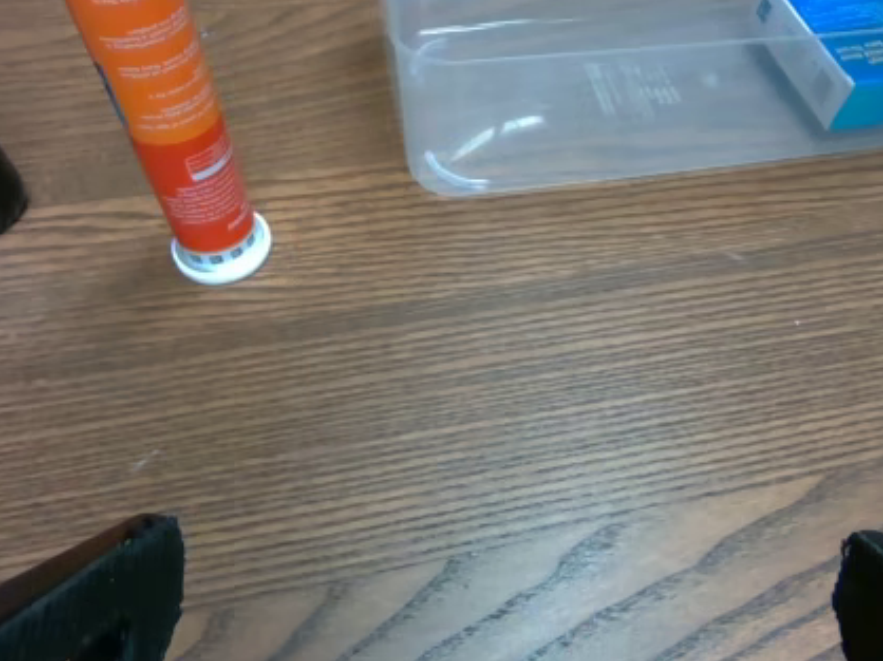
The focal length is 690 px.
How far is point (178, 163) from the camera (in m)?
0.201
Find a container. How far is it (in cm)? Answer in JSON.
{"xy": [586, 53], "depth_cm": 22.0}
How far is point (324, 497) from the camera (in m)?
0.201
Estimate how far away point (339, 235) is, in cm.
25.8
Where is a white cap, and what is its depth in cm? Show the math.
Position in the image: (224, 267)
Endpoints: (180, 268), (271, 239)
Span in pixels = sqrt((271 - 180)^2 + (268 - 239)^2) = 96 px
Real span: about 3.2 cm
Distance = focal length * real span / span in pixels = 690 * 3.2 / 96 = 23.0 cm
